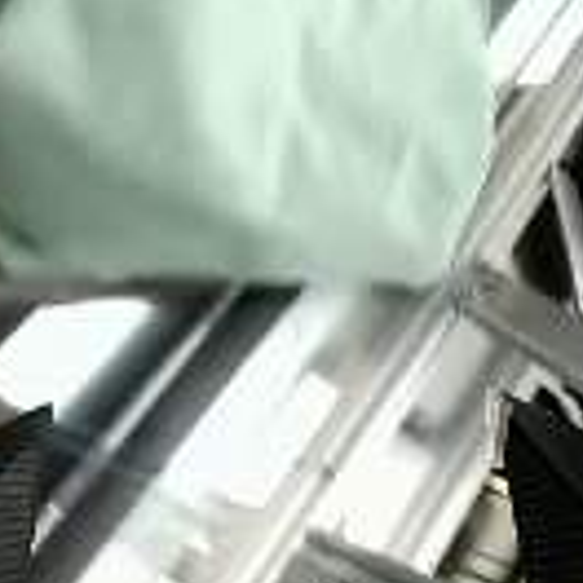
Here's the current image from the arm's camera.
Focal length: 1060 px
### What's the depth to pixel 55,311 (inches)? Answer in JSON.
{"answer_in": 15.9}

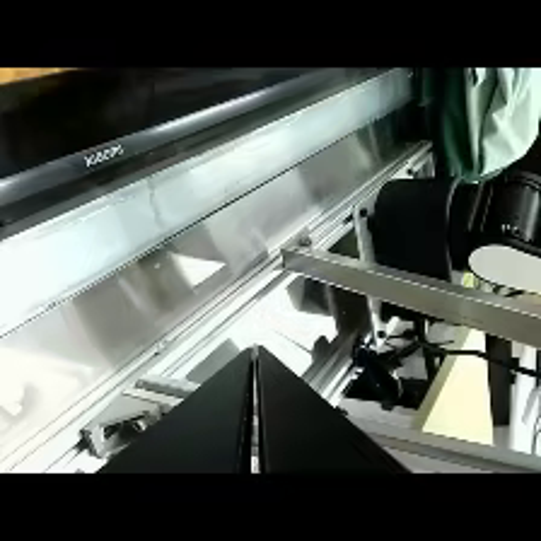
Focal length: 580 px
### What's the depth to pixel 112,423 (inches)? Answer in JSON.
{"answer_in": 11.7}

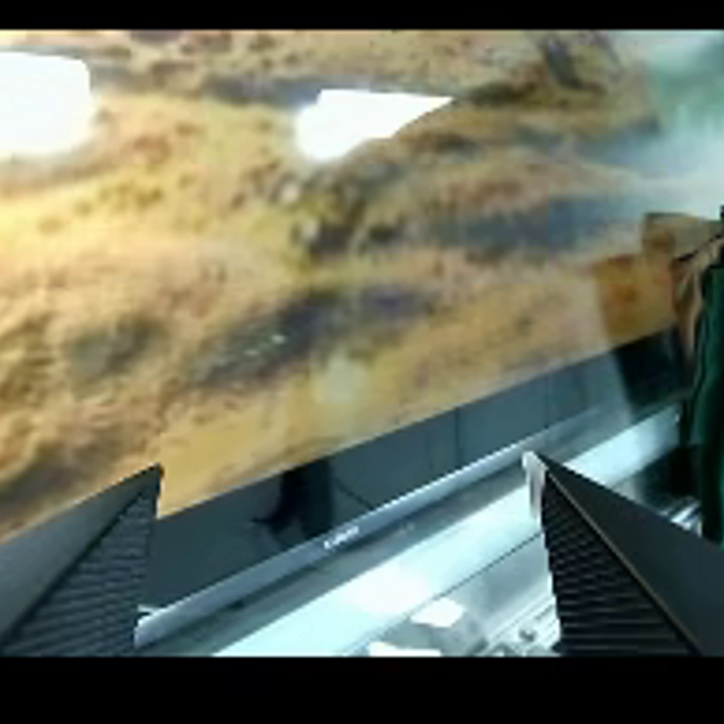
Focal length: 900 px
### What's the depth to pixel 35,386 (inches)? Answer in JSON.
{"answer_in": 14.2}

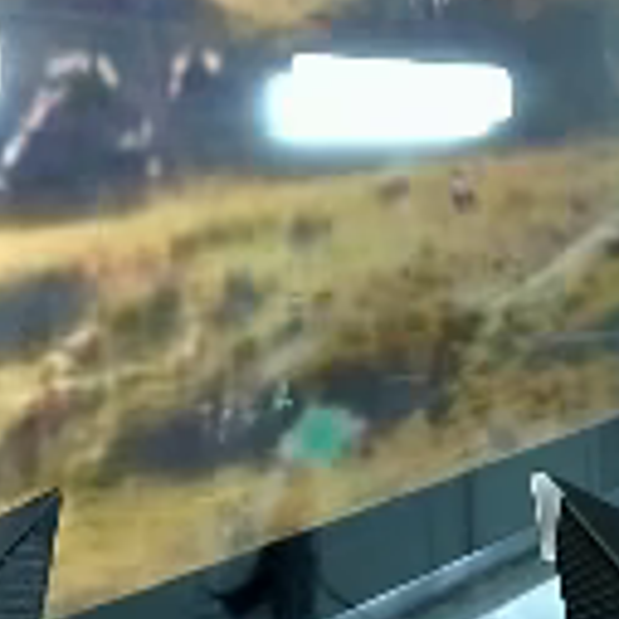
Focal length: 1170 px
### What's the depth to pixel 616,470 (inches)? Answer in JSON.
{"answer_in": 27.6}

